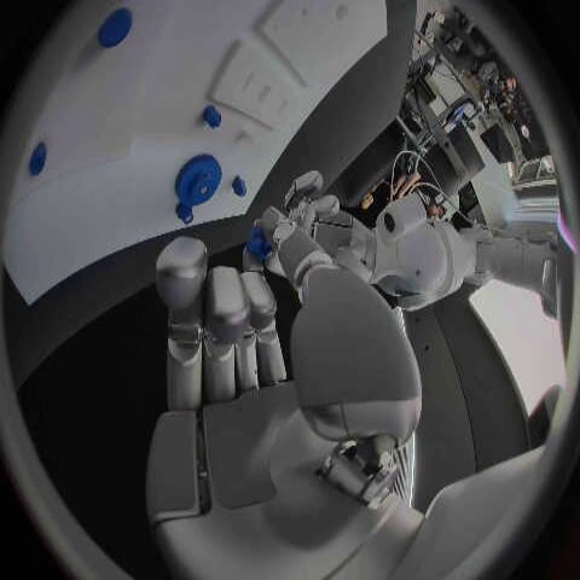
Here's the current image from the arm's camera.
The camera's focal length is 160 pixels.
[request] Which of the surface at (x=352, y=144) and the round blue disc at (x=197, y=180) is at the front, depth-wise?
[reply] the round blue disc at (x=197, y=180)
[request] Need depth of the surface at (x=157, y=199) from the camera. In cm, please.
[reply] 14.4 cm
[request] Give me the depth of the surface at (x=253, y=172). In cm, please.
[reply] 24.2 cm
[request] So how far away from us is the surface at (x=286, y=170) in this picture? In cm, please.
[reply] 30.6 cm
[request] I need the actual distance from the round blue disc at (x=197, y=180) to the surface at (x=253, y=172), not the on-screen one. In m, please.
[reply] 0.116 m
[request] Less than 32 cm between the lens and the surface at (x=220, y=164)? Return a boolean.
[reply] true
